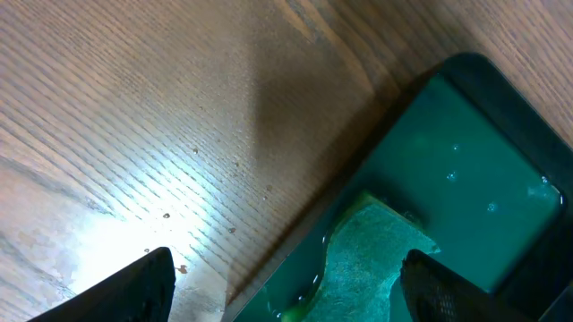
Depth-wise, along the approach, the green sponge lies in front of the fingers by 3.5 inches.
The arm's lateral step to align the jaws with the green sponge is 2.4 inches right.
